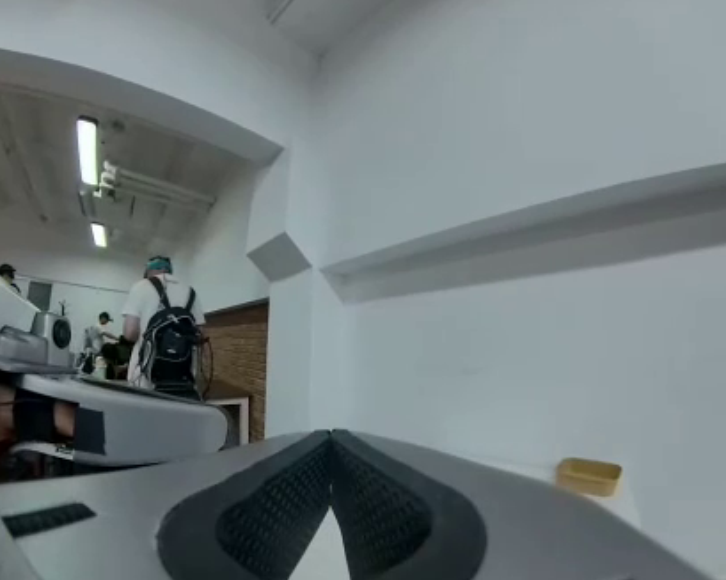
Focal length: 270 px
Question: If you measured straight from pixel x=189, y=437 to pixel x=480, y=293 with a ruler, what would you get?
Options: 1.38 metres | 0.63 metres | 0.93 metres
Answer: 0.93 metres

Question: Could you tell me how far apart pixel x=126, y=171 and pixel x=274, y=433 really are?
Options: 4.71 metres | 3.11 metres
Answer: 3.11 metres

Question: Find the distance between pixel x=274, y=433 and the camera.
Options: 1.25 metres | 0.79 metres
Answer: 1.25 metres

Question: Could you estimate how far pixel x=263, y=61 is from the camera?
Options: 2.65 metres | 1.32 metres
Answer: 1.32 metres

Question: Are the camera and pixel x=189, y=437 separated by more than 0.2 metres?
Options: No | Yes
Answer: No

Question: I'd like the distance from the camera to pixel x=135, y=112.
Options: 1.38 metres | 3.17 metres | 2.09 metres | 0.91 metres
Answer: 0.91 metres

